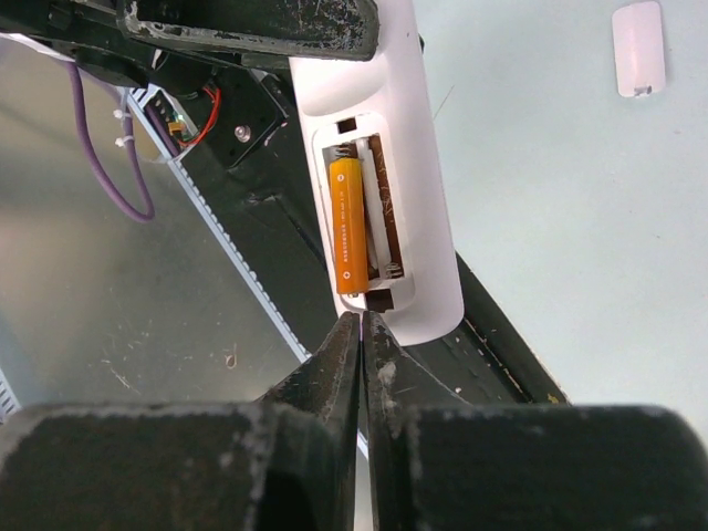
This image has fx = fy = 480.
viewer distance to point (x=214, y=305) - 17.1 inches
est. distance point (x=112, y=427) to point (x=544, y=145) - 13.5 inches
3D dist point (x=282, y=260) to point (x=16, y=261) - 13.6 inches
